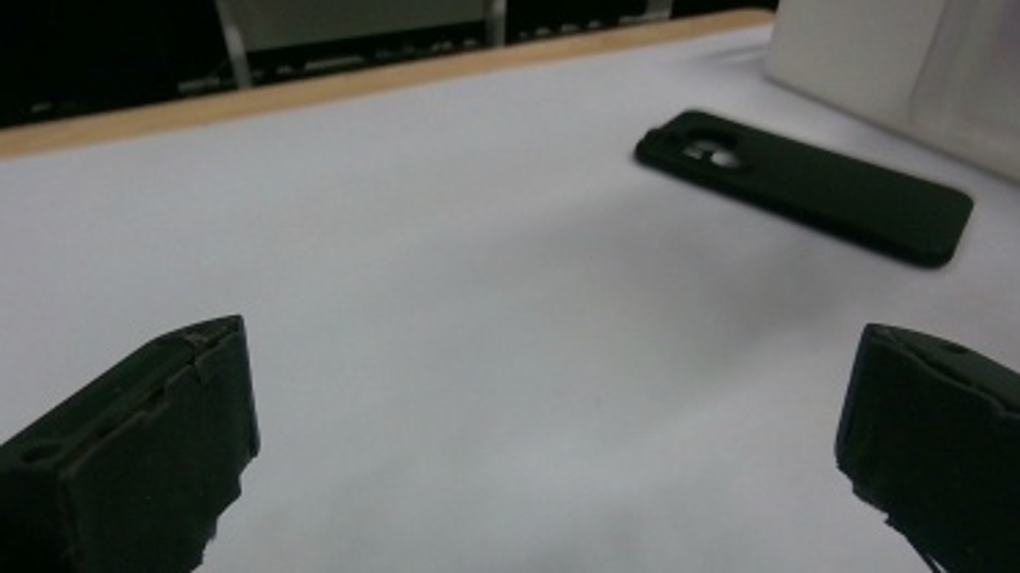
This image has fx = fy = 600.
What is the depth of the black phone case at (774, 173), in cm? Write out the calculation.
Physical size ~ 16.0 cm
Edge pixels: (650, 132), (960, 235)
Size in the image = sqrt((960 - 650)**2 + (235 - 132)**2) = 327 px
Depth = focal length * physical size / size in the image = 600 * 16.0 / 327 = 29.4 cm
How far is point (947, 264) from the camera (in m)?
0.276
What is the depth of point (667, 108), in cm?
39.9
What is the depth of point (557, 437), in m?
0.198
